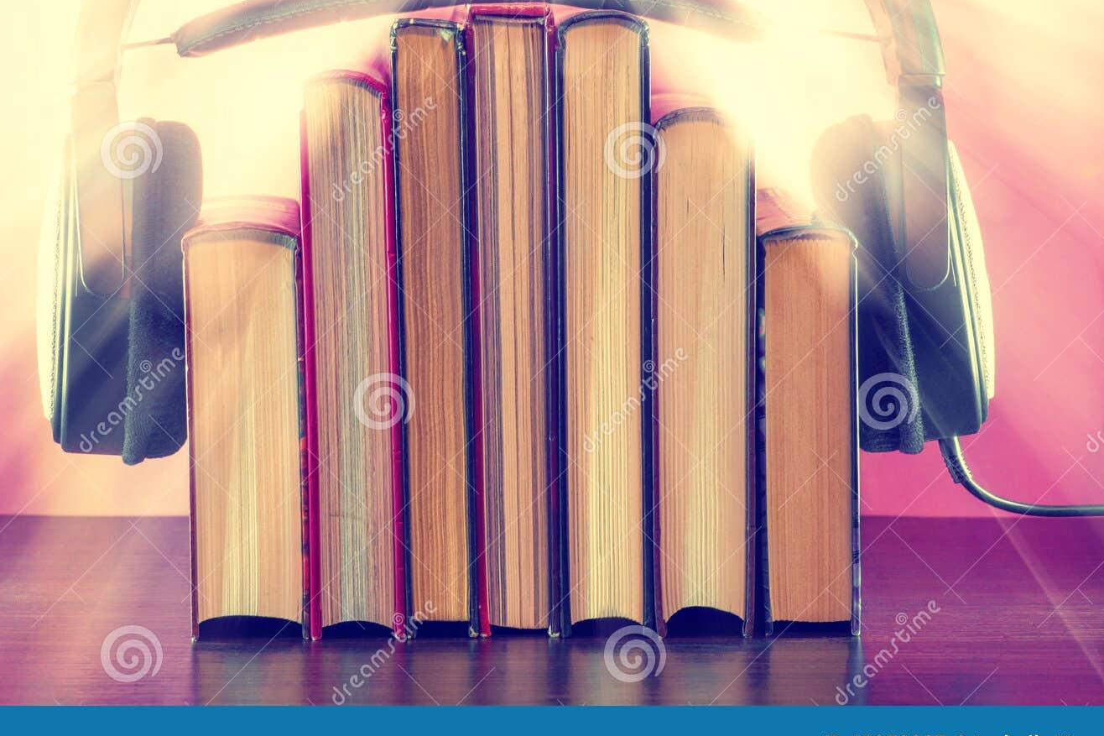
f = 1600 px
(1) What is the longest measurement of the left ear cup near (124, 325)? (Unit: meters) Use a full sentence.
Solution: Based on the photo, the length of the left ear cup near (124, 325) is estimated at 0.104 meters.
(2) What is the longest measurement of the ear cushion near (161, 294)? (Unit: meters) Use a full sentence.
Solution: Based on the photo, the length of the ear cushion near (161, 294) is estimated at 0.103 meters.
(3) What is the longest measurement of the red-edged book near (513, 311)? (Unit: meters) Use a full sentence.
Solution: Based on the photo, the length of the red-edged book near (513, 311) is estimated at 0.191 meters.
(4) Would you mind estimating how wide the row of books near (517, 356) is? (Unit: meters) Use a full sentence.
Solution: The breadth of the row of books near (517, 356) is about 0.203 meters.
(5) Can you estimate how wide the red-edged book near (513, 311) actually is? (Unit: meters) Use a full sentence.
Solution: The span of the red-edged book near (513, 311) from edge to edge is 0.023 meters.
